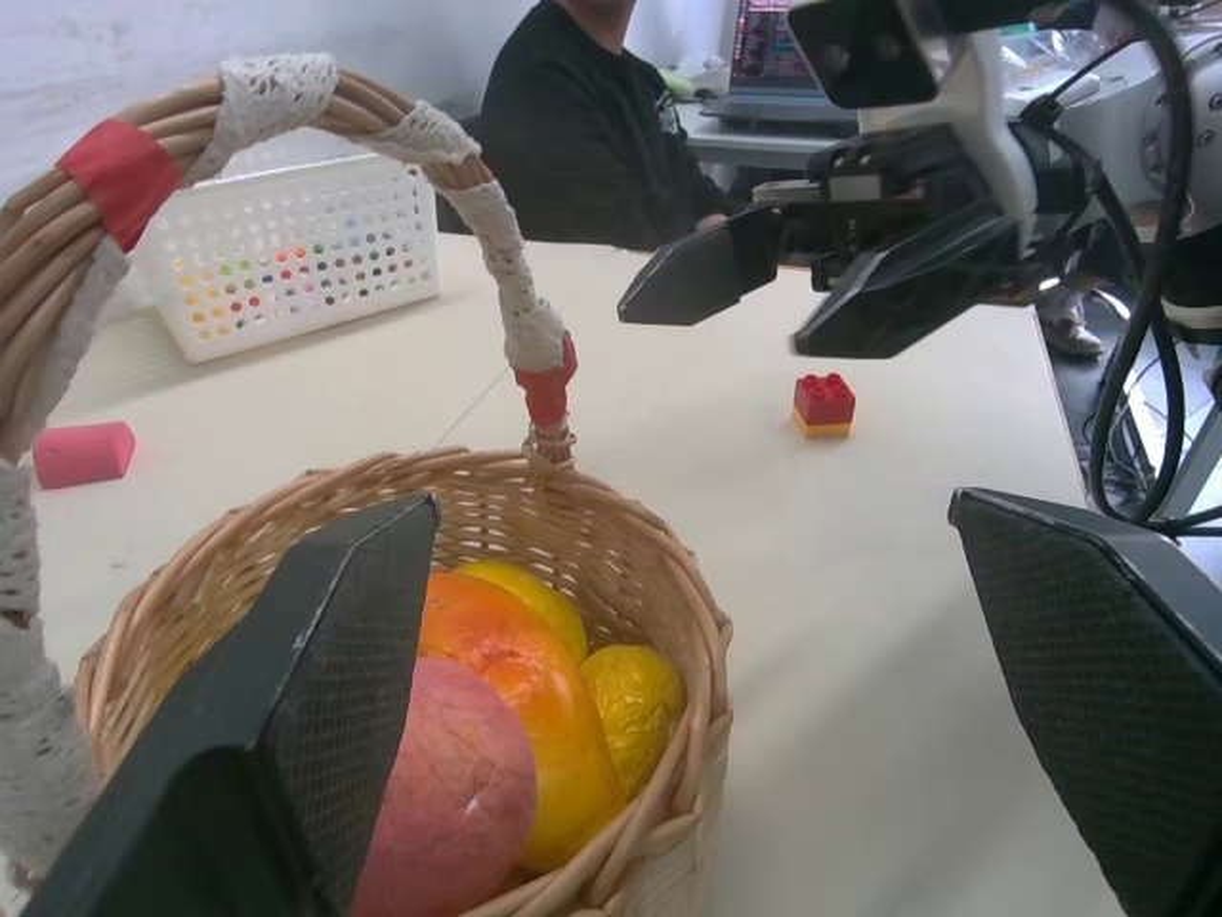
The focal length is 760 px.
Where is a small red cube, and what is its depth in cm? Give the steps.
Pixel: (823, 402)
Opposite edges: (823, 375), (823, 438)
Size in the image = 438 - 375 = 63 px
Physical size: about 4.2 cm
Depth = focal length * physical size / size in the image = 760 * 4.2 / 63 = 50.7 cm
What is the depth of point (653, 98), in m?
1.100
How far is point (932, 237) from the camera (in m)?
0.208
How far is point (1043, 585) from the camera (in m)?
0.082
